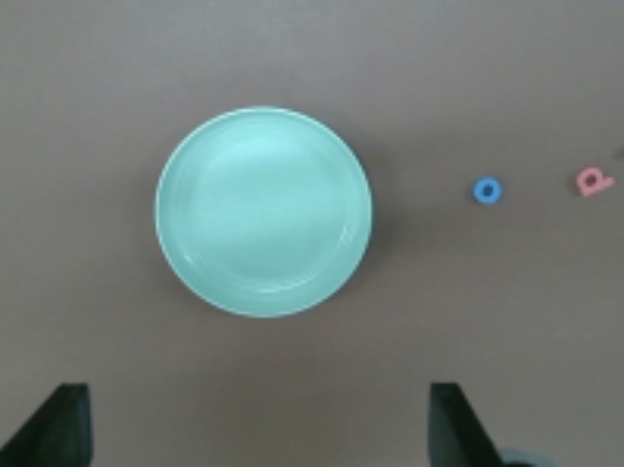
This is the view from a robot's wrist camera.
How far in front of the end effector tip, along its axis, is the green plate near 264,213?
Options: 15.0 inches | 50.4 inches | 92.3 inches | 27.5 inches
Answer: 15.0 inches
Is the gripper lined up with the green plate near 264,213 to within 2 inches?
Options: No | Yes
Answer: Yes
